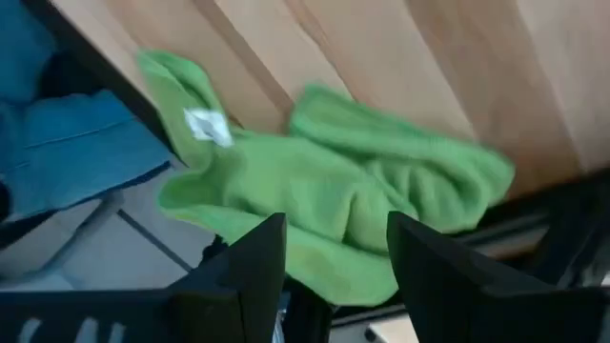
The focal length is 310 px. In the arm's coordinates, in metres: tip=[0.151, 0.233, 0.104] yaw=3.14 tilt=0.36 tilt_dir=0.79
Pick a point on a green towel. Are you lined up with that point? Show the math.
Green towel: pixel (358, 166)
Where the gripper would land: (369, 104)
Gap right in the image: about -0.002 m
Gap up in the image: about -0.043 m
Image right, in the arm's axes = (cos(yaw), sin(yaw)) = (cos(3.14), sin(3.14)) = (-1.000, 0.002)
Image up, in the arm's axes = (-sin(yaw), cos(yaw)) = (-0.002, -1.000)
Move = gap right * image right + gap up * image up = -0.002 * (-1.000, 0.002) + (-0.043) * (-0.002, -1.000) = (0.002, 0.043) m
Target = tip + move = (0.151, 0.233) + (0.002, 0.043) = (0.153, 0.276) m
Length of the move = sqrt(0.002^2 + 0.043^2) = 0.043 m
Lined up (within 0.02 m)? 0.043 >= 0.02, so no
